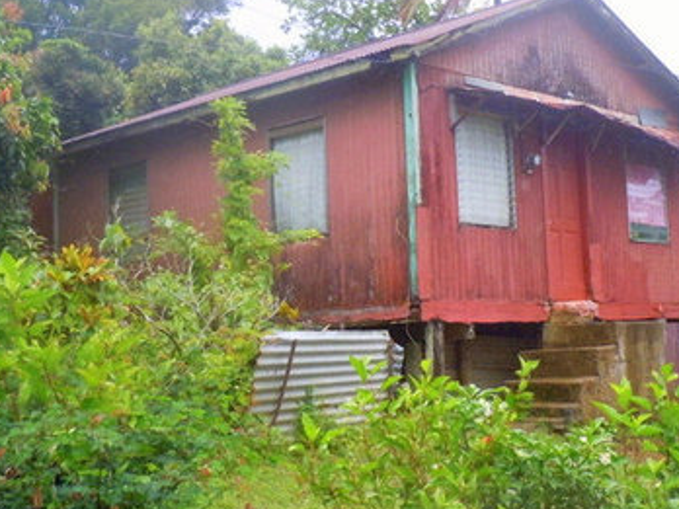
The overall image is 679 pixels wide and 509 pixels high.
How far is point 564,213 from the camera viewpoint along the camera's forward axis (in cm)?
1237

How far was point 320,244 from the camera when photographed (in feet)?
37.3

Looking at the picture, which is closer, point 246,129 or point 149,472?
point 149,472

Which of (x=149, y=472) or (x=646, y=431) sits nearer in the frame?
(x=149, y=472)

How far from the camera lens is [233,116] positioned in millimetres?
10595

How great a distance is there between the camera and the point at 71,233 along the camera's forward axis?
49.4ft

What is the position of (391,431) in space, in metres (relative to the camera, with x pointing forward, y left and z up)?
(2.99, -0.15, -0.52)

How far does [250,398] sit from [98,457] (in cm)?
586

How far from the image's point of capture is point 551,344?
460 inches

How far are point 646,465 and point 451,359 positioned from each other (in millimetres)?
8475

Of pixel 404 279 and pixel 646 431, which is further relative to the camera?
pixel 404 279

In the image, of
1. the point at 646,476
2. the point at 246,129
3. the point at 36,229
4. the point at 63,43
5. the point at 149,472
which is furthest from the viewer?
the point at 63,43

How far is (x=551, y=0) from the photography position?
12533 millimetres

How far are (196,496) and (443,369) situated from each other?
27.8 ft

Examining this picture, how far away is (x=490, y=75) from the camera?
11.8 metres

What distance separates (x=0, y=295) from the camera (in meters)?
2.82

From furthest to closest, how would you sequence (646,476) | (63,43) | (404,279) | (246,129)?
(63,43)
(246,129)
(404,279)
(646,476)

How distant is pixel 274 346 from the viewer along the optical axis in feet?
27.7

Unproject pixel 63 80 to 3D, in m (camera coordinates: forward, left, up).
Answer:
(20.44, 5.42, 3.43)

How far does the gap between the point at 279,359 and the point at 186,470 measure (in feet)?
19.6

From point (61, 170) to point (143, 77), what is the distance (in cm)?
685

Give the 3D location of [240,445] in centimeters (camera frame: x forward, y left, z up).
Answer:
(402, 38, -74)

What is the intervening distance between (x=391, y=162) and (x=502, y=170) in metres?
1.67
